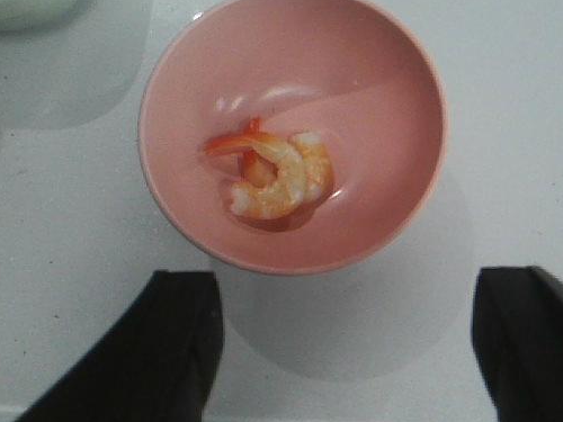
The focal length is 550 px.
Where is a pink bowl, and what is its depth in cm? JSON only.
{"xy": [305, 57], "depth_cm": 29.4}
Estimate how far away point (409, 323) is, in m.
0.277
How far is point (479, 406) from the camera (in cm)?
26.5
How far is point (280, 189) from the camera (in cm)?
27.5
